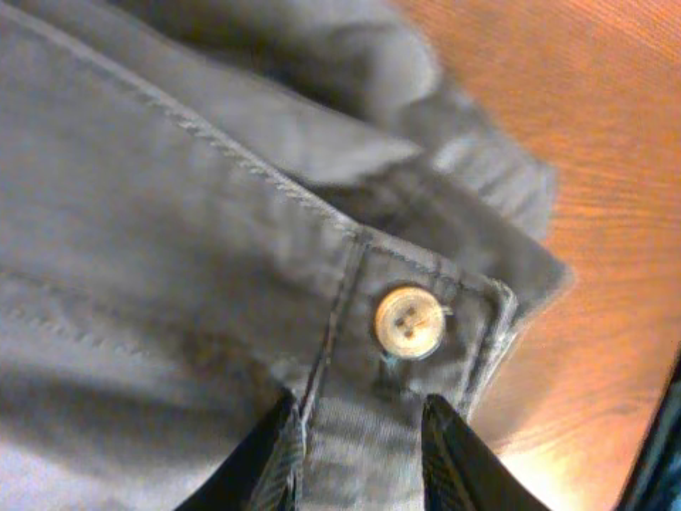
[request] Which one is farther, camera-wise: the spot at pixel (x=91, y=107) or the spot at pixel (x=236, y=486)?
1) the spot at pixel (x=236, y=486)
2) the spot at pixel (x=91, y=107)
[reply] 2
